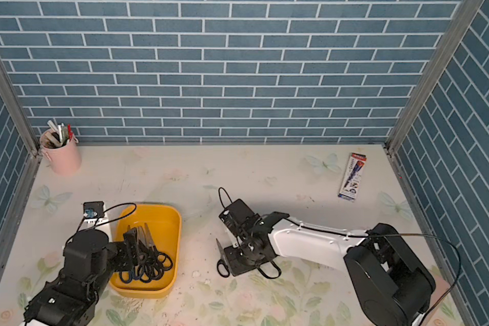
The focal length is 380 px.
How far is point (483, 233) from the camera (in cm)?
88.4
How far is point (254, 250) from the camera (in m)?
0.726
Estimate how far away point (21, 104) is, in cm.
113.9
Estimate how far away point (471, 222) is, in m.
0.915
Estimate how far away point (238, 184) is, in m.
1.140
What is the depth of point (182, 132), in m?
1.248
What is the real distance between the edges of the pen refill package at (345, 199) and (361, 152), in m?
0.191
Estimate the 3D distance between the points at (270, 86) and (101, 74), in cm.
48.4
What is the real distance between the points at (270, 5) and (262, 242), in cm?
58.1
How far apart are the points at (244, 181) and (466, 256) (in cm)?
59.6
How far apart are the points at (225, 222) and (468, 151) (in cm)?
64.1
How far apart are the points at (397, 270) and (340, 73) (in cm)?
68.3
